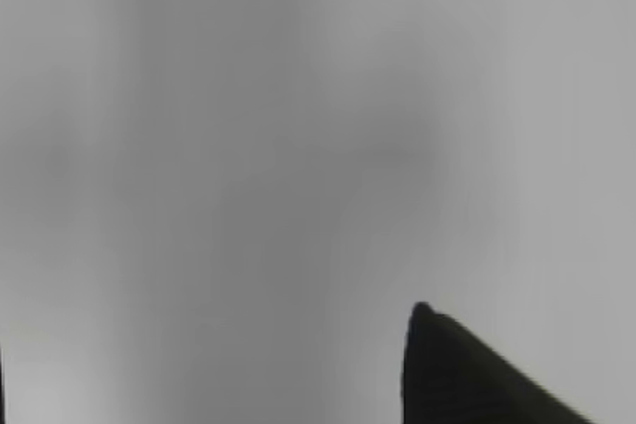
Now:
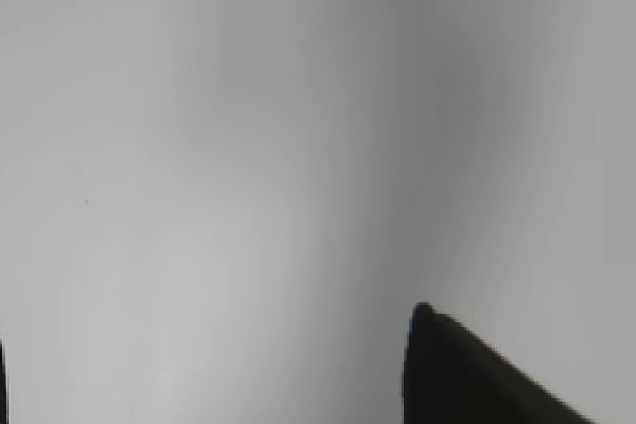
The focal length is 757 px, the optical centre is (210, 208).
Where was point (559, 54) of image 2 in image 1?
out of view
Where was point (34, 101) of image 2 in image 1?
out of view
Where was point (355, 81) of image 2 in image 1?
out of view
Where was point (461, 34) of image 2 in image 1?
out of view
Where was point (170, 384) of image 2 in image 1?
out of view
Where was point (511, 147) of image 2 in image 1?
out of view
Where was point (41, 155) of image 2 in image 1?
out of view
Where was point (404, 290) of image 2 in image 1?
out of view
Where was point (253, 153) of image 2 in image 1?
out of view
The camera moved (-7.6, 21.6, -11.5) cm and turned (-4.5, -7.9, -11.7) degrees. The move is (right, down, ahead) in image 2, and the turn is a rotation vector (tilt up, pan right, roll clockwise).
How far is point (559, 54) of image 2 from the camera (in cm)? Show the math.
Same point in image 1: out of view, so can't triangulate
Depth by eye ≈ 32.4 cm
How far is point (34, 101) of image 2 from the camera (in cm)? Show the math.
Same point in image 1: out of view, so can't triangulate
Depth by eye ≈ 33.9 cm
